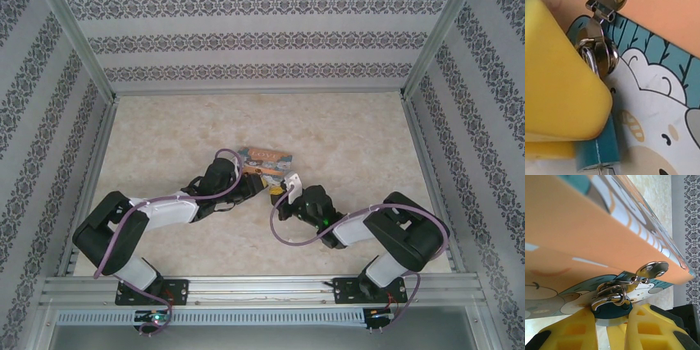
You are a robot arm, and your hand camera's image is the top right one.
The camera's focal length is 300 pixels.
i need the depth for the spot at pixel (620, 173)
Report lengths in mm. 99 mm
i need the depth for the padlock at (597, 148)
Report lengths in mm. 90 mm
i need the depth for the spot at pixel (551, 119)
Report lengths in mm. 76 mm
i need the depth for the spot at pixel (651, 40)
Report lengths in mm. 84 mm
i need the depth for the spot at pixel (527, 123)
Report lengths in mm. 71 mm
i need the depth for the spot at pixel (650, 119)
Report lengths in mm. 87 mm
